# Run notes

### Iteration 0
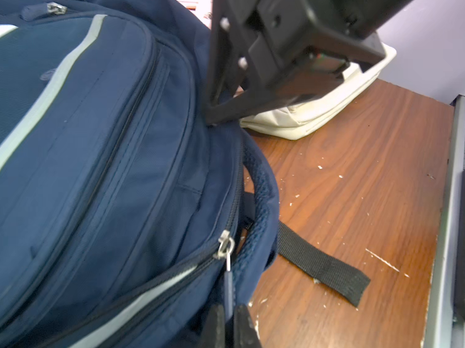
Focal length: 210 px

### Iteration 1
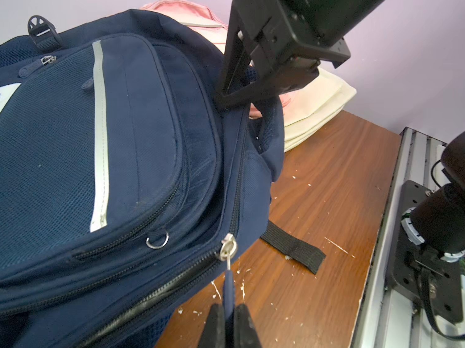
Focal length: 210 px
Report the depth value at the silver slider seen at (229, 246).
~102 mm

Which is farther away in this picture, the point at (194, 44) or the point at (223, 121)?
the point at (194, 44)

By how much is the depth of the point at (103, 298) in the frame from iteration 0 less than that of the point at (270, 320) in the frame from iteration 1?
95 mm

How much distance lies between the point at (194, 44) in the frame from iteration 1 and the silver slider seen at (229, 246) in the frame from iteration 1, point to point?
~191 mm

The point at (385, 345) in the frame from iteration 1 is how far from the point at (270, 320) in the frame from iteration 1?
~111 mm

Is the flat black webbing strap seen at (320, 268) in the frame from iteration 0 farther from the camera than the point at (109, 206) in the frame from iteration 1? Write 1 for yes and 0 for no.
1

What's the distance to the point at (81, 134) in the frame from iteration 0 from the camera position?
~107 mm

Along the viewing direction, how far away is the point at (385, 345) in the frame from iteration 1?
~193 mm

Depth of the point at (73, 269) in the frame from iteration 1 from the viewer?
~94 mm

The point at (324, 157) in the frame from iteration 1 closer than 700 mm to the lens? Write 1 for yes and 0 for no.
1

